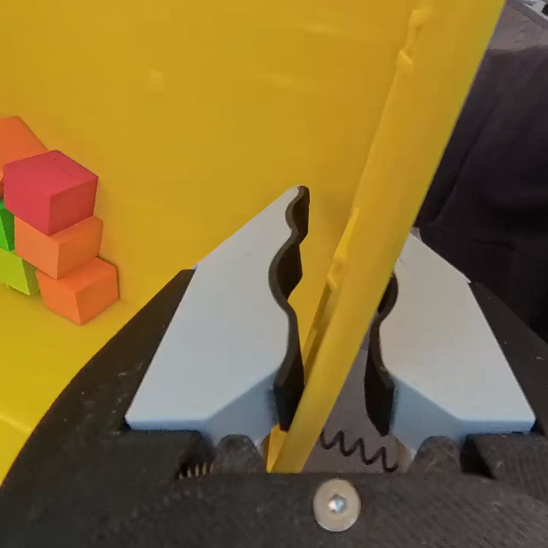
camera distance: the point at x=384, y=323 less than the point at x=262, y=15?

yes

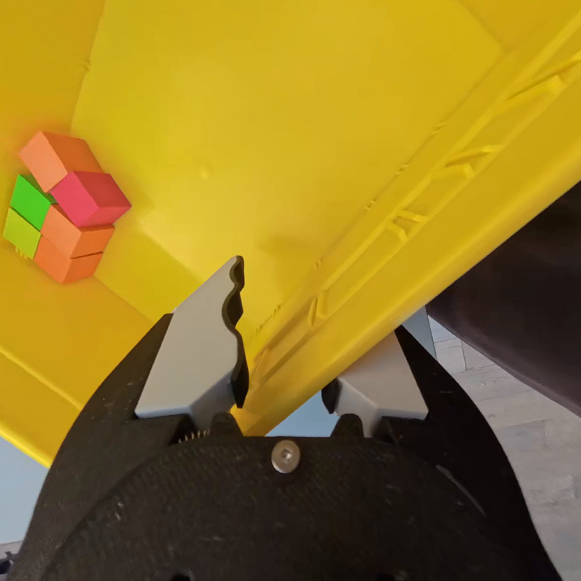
camera distance: the point at x=508, y=403 less than the point at x=554, y=384?

no

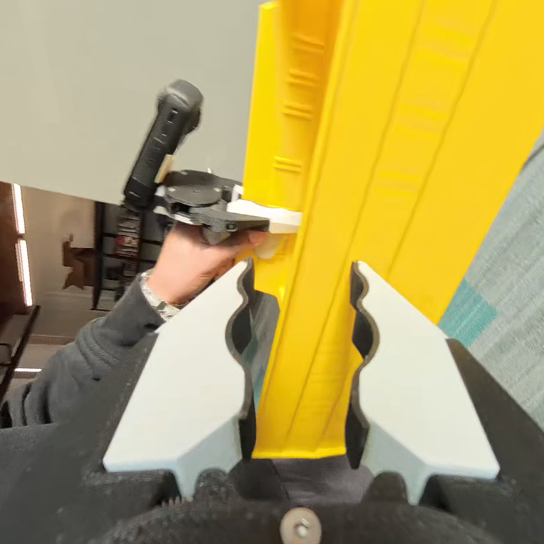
camera distance: the point at x=153, y=54 less than the point at x=457, y=297?

yes

